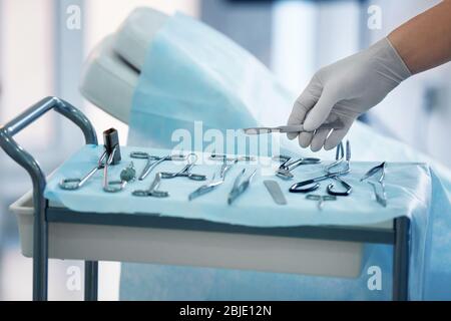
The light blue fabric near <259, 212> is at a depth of 1.69 m.
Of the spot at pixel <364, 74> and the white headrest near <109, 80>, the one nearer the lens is the spot at pixel <364, 74>.
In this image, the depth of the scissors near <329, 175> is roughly 1.84 m.
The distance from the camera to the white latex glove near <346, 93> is 1.94 m.
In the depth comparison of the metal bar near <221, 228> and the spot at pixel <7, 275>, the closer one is the metal bar near <221, 228>.
